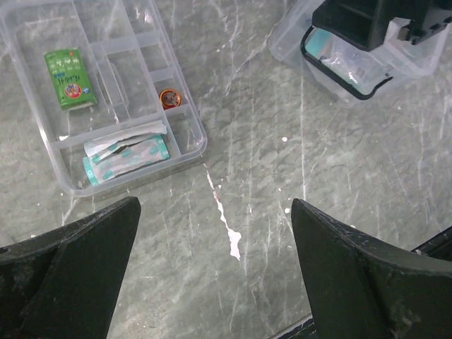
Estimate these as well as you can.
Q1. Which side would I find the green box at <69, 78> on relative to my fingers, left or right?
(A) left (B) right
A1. A

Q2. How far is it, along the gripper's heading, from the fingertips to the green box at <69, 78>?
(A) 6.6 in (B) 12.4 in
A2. A

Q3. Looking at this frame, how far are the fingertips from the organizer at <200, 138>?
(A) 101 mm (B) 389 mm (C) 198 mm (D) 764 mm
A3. C

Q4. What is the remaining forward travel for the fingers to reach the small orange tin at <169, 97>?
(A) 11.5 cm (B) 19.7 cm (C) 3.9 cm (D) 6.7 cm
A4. B

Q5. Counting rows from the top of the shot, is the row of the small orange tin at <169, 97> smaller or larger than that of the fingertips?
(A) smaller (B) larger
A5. A

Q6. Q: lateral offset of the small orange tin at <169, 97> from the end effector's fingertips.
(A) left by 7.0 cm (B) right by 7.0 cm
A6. A

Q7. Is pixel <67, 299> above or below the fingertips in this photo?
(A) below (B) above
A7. A

